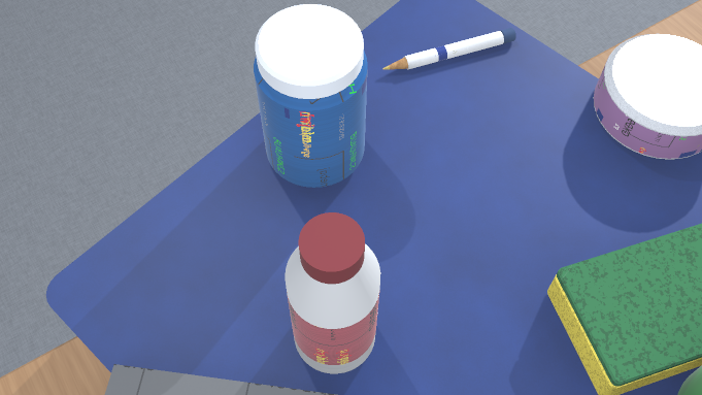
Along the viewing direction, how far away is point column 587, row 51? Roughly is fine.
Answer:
About 144 centimetres.
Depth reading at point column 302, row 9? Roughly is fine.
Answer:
About 43 centimetres.
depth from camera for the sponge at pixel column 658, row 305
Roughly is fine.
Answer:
About 43 centimetres.
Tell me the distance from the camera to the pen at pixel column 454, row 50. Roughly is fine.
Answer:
About 55 centimetres.
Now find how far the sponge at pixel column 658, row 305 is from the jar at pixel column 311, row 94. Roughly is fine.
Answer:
About 22 centimetres.
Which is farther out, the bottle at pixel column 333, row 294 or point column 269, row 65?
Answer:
Point column 269, row 65.
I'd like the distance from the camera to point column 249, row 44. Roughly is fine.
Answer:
About 144 centimetres.
